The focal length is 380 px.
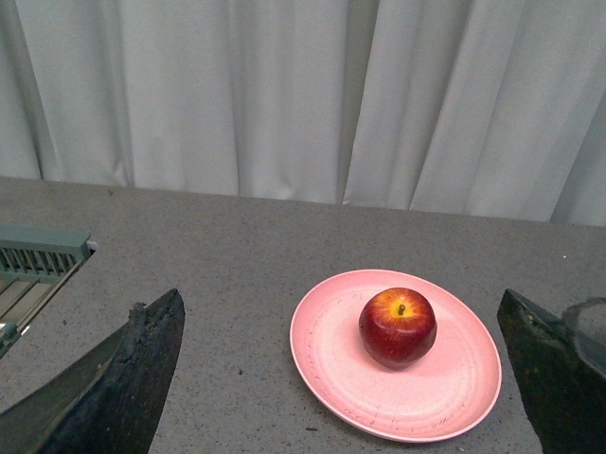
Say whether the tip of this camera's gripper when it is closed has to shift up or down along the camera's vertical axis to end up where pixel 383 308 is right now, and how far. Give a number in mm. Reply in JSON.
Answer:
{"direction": "down", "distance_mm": 60}

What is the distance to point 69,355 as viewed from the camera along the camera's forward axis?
0.414m

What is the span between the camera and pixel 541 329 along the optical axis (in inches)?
3.24

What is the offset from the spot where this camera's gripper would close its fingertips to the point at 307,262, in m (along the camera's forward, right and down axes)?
(0.467, -0.003, 0.026)

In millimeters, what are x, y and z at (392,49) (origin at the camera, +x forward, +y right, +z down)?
(559, 134, -273)

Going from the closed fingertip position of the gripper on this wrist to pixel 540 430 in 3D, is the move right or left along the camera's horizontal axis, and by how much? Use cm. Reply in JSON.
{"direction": "right", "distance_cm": 4.3}

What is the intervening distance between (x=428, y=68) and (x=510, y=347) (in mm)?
585

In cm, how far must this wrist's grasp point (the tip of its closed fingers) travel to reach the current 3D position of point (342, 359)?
33.9

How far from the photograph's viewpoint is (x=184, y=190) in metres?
0.738

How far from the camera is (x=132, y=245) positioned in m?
0.587

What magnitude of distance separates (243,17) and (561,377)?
0.626m

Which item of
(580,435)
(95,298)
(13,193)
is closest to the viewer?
(580,435)

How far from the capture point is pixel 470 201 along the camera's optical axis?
707mm

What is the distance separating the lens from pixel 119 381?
0.069 meters

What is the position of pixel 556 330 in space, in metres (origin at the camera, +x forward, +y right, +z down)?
(0.080, 0.054, 0.021)

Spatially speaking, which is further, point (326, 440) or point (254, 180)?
point (254, 180)

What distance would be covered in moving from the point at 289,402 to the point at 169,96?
526mm

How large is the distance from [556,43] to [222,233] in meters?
0.581

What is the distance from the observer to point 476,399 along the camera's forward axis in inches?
14.70

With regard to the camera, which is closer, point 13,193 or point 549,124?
point 549,124

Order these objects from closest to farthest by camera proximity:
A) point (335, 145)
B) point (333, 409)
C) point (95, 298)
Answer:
point (333, 409) < point (95, 298) < point (335, 145)

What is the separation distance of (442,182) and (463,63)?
7.88 inches

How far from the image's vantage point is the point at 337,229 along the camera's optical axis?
65.2 cm

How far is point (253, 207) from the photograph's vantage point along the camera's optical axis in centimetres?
69.5

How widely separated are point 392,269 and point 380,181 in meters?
0.195

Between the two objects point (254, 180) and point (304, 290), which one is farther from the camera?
point (254, 180)

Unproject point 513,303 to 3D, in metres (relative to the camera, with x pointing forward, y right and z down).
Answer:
(0.093, 0.053, 0.018)
